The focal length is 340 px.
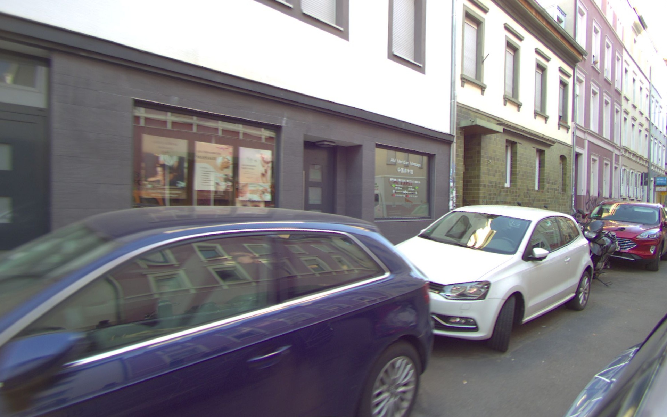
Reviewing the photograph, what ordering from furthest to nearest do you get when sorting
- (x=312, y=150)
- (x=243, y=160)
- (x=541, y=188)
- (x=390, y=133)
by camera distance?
(x=541, y=188), (x=390, y=133), (x=312, y=150), (x=243, y=160)

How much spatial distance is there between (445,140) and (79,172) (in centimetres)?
802

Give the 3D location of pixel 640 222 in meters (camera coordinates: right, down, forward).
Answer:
(7.93, 0.43, 8.79)

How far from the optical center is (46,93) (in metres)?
4.18

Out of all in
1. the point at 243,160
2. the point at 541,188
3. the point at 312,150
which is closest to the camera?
the point at 243,160

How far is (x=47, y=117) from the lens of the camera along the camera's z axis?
415cm

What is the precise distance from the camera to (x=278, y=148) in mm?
6084

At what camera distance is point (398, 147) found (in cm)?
814

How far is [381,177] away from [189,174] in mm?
15288

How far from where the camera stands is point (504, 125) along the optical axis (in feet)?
37.0

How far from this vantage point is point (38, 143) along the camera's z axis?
4.13m

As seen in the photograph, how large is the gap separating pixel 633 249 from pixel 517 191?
4178 mm

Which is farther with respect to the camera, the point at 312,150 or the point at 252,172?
the point at 312,150

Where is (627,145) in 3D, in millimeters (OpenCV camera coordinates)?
(20014, -3786, 23137)

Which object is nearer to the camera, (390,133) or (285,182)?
(285,182)

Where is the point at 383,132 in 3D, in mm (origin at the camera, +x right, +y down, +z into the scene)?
(1192, -1533, 7611)

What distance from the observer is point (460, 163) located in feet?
32.0

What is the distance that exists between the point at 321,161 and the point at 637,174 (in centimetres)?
2953

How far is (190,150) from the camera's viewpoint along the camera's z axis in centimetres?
528

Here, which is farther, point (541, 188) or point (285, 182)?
point (541, 188)

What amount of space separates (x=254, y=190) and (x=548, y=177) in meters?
13.2

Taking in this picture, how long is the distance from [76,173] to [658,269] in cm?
1207

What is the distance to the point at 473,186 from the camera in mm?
10805
